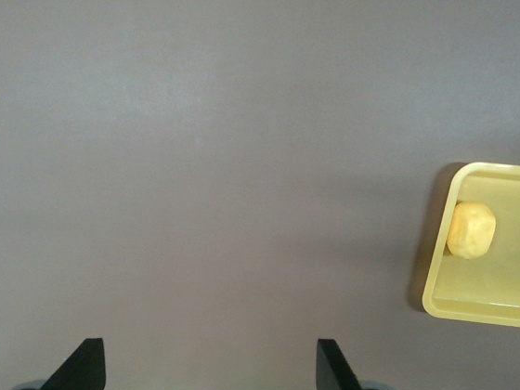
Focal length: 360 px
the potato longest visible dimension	8.8cm
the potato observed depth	54.3cm
